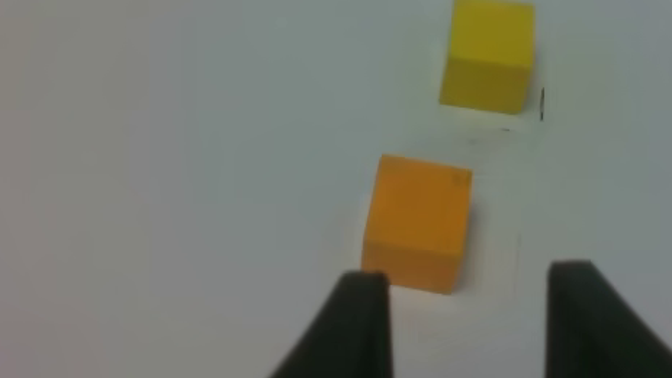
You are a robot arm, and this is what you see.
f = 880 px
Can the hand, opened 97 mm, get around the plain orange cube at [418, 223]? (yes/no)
yes

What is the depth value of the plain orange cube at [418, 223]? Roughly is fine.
approx. 354 mm

